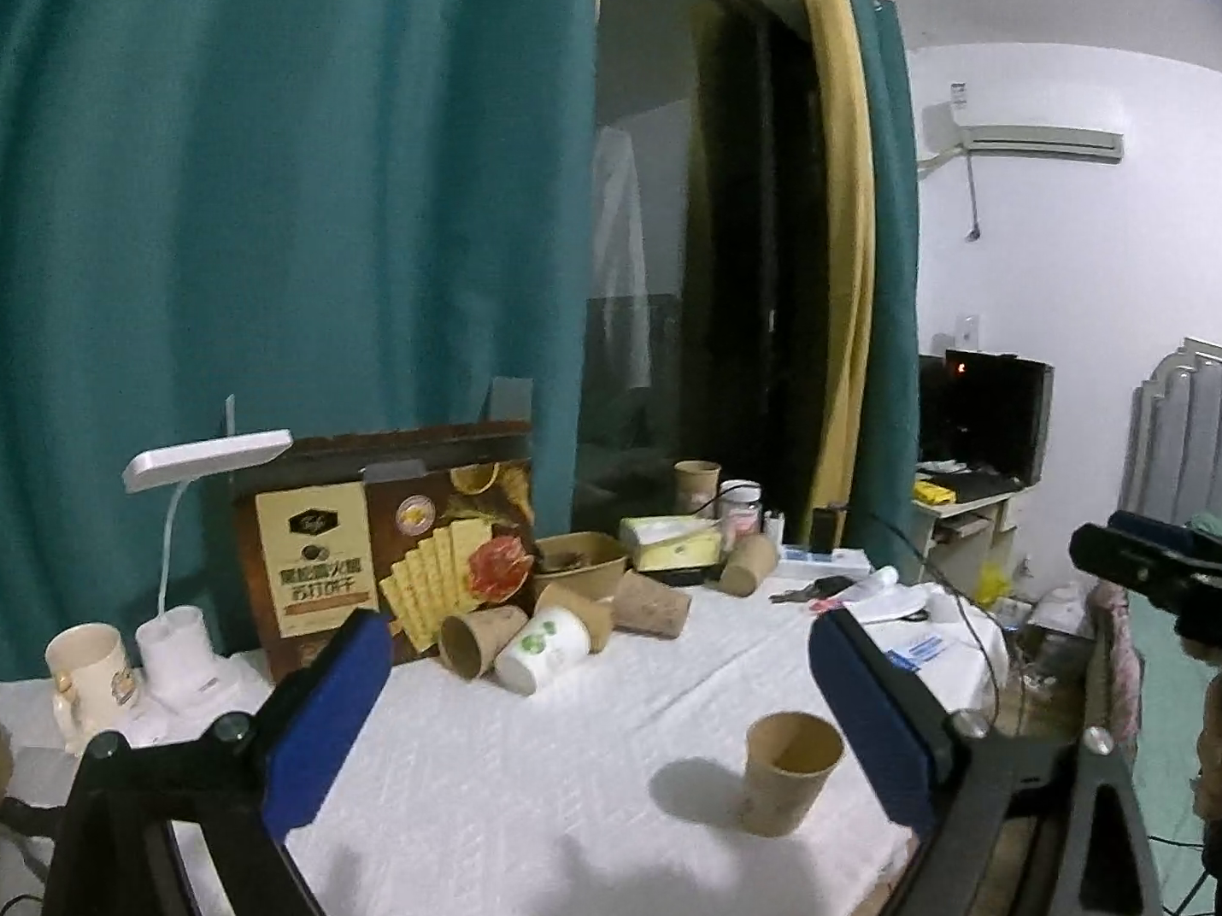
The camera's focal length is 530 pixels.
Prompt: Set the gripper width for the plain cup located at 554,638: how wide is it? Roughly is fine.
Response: 0.06 m

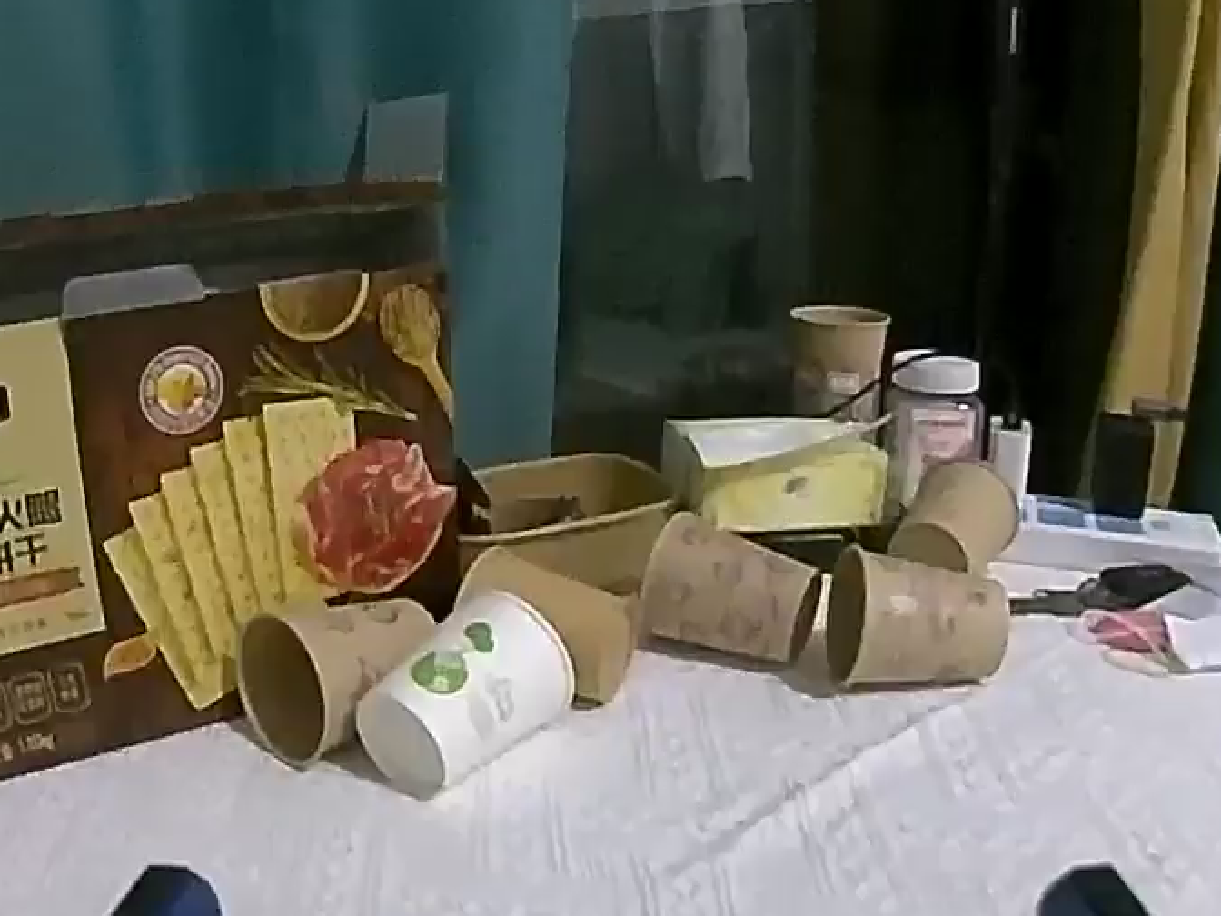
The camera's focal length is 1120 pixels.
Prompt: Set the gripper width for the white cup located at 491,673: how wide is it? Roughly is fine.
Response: 0.06 m

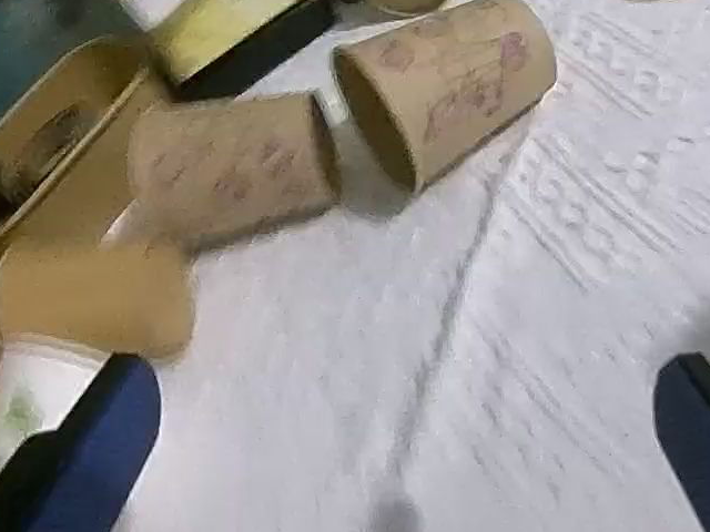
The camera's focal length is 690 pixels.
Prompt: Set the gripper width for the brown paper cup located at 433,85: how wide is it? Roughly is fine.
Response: 0.06 m

